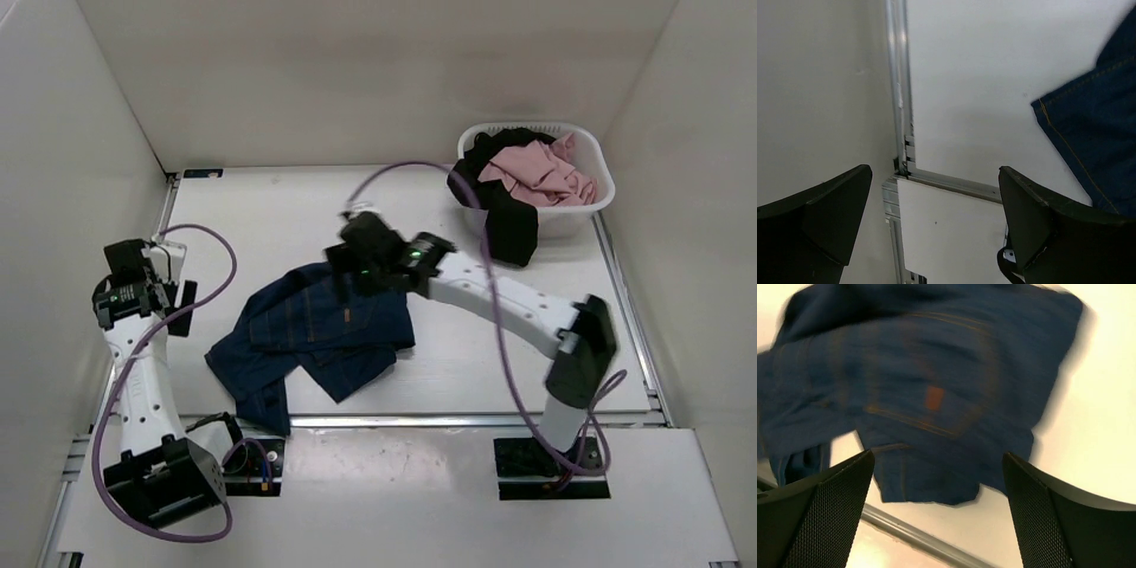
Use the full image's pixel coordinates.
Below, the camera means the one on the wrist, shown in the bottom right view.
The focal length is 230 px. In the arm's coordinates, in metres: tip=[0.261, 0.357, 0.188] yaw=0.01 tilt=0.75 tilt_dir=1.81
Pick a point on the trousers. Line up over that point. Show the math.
Trousers: at (934, 373)
Going straight down, the gripper lands at: (965, 424)
Offset right in the picture ≈ -0.037 m
Offset up in the picture ≈ 0.062 m
Picture right, in the arm's axes = (cos(yaw), sin(yaw)) = (cos(0.01), sin(0.01)) = (1.000, 0.010)
Picture up, in the arm's axes = (-sin(yaw), cos(yaw)) = (-0.010, 1.000)
Move = offset right × picture right + offset up × picture up = -0.037 × (1.000, 0.010) + 0.062 × (-0.010, 1.000) = (-0.038, 0.062) m
Goal = tip + move = (0.261, 0.357) + (-0.038, 0.062) = (0.223, 0.419) m
Distance to move = √((-0.038)² + 0.062²) = 0.073 m
Already lined up (within 0.02 m)? 0.073 ≥ 0.02, so no
